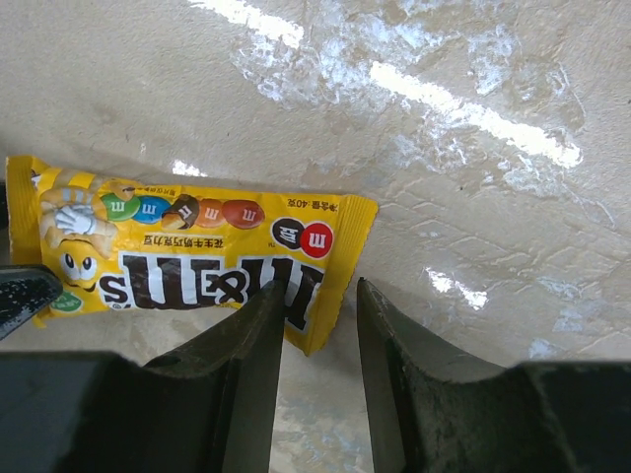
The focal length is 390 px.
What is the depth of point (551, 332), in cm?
15.3
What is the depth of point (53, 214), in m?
0.130
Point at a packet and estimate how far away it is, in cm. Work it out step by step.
Location: (128, 243)
Endpoints: (11, 237), (349, 279)
Apparent span = sqrt((349 - 11)**2 + (279 - 237)**2) = 341 px
True span ~ 12.1 cm
Distance = focal length * true span / apparent span = 390 * 12.1 / 341 = 13.8 cm
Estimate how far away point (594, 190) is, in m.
0.138
